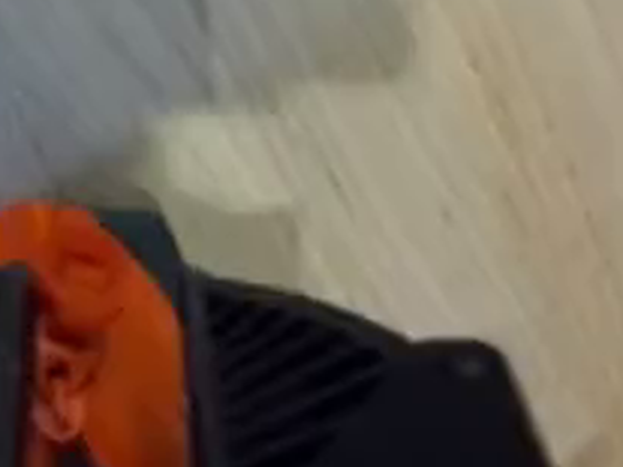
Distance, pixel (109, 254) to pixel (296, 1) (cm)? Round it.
9 centimeters
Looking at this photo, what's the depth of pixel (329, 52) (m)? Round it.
0.28 meters
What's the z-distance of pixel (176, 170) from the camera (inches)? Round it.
11 inches
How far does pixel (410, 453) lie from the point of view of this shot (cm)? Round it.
14 centimeters
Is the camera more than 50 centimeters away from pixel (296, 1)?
no
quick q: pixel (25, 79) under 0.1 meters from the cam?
no
